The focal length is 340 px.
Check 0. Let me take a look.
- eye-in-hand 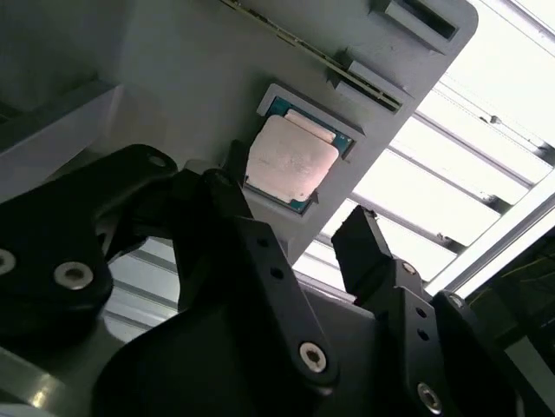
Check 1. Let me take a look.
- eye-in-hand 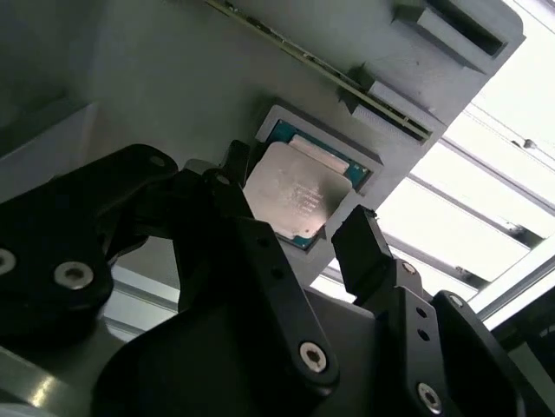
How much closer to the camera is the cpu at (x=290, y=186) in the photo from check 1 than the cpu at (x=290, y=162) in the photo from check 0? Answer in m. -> 0.030 m
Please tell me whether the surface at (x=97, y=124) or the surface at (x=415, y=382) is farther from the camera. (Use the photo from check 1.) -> The surface at (x=97, y=124)
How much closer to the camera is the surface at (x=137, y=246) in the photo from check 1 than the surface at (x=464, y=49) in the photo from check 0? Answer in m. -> 0.075 m
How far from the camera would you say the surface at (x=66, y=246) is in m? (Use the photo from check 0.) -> 0.065 m
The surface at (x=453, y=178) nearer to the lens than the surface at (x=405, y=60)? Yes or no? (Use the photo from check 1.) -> No
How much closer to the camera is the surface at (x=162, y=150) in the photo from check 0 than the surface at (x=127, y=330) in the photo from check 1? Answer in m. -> 0.049 m
